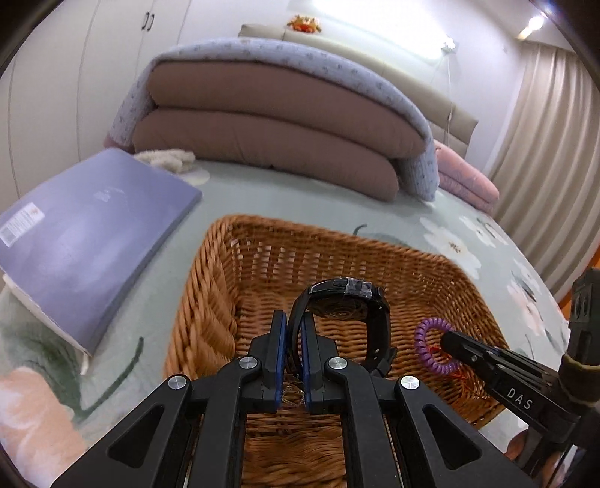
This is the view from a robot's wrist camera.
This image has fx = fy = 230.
- Where along the depth axis is the point at (485, 306), counting from the camera (centimetres)?
- ~18.8cm
- I need the actual distance from the point at (485, 306) to the point at (157, 125), not the on-screen one. Give it in centimetres.
- ~60.4cm
- depth from camera for the point at (157, 125)
Give it in centimetres.
- ~35.0cm
- How far is the point at (161, 357) from where the picture was taken (centimetres)?
- ~14.0cm
- Distance of the point at (310, 183) from the lens (centimetres)?
- ~45.5cm
